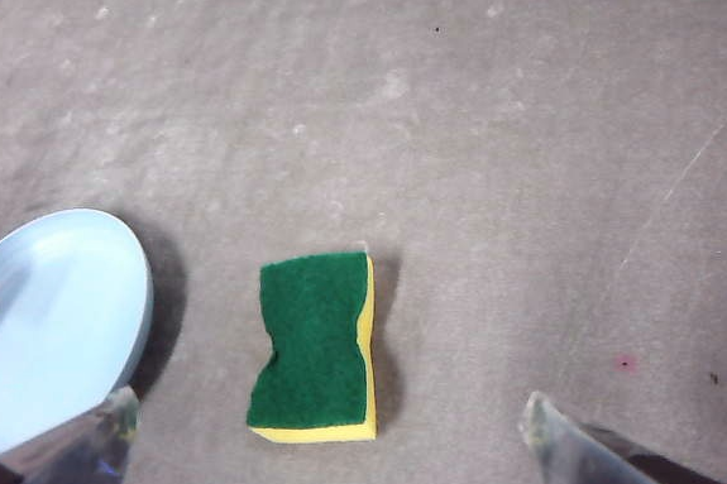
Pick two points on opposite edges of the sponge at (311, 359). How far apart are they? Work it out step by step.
Real size ≈ 10.2 cm
Endpoints: (311, 257), (311, 441)
Size in the image = 441 - 257 = 184 px
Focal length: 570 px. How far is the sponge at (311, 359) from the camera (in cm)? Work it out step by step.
Distance = focal length * real size / size in the image = 570 * 10.2 / 184 = 31.6 cm
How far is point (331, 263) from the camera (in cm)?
31.9
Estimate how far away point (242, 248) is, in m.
0.395
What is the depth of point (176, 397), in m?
0.363
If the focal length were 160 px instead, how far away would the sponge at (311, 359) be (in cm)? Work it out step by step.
Distance = focal length * real size / size in the image = 160 * 10.2 / 184 = 8.9 cm
